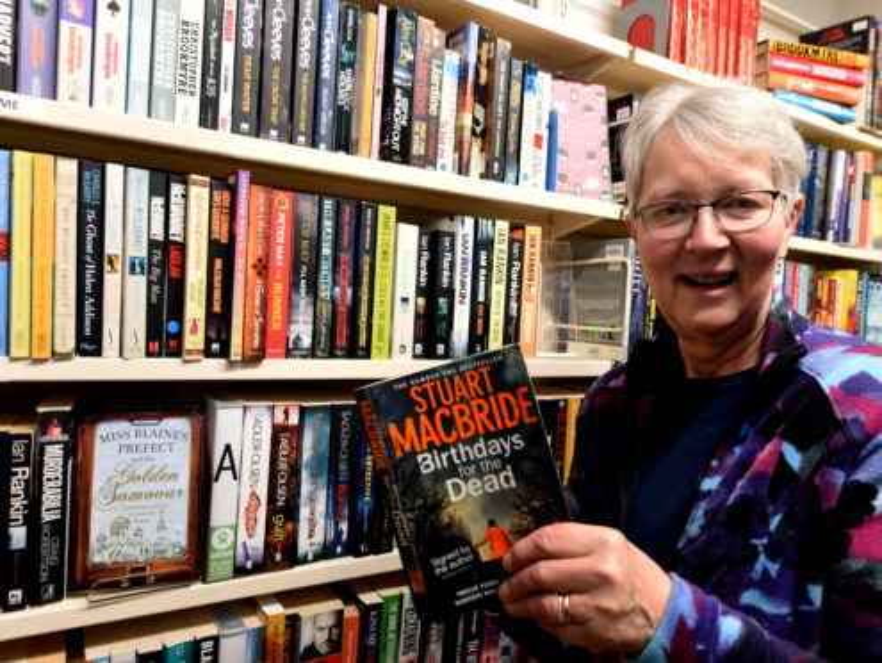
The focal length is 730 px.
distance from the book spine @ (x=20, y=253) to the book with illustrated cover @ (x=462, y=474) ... 19.0 inches
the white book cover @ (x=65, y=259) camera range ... 28.5 inches
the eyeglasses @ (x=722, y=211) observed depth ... 25.2 inches
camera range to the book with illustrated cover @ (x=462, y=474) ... 22.3 inches
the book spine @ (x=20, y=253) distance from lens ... 27.7 inches
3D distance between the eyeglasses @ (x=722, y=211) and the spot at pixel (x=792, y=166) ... 3.2 inches
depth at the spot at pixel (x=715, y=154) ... 24.9 inches
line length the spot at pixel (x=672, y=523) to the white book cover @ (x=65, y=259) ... 24.8 inches
